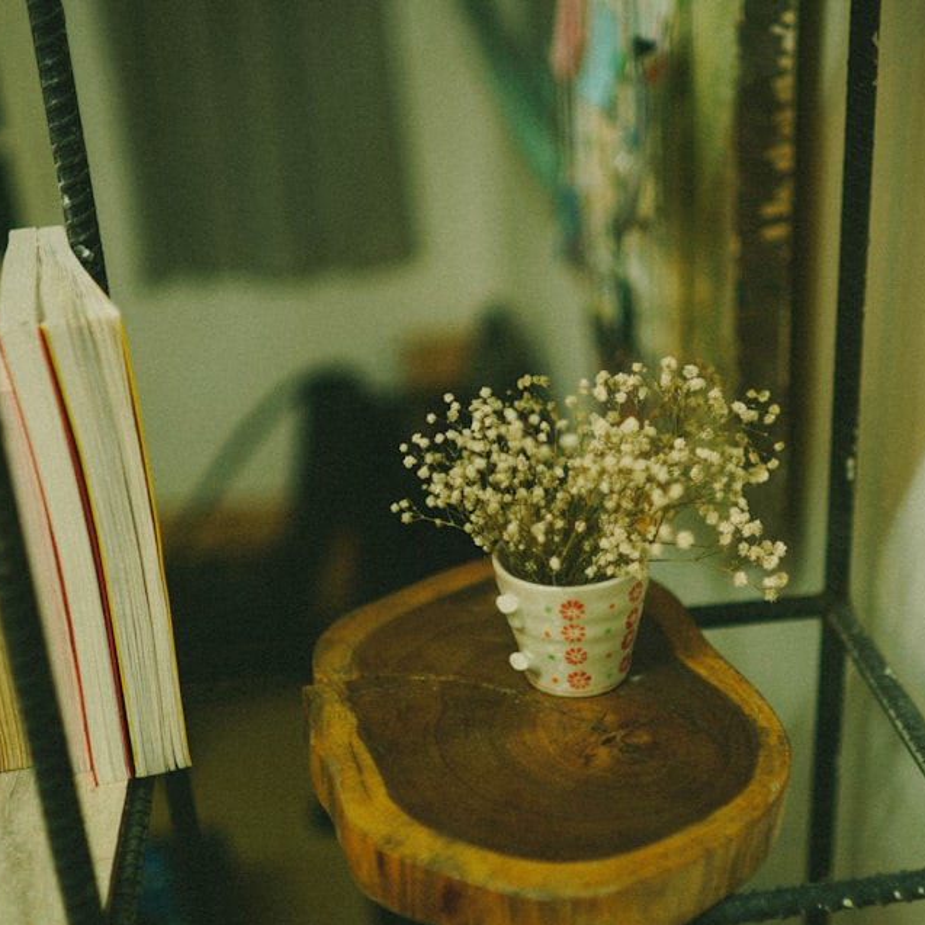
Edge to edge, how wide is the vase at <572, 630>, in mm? 59 mm
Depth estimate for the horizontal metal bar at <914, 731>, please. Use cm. 65 cm
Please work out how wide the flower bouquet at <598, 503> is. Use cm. 16 cm
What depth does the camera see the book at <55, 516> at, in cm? 55 cm
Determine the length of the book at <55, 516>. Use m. 0.21 m
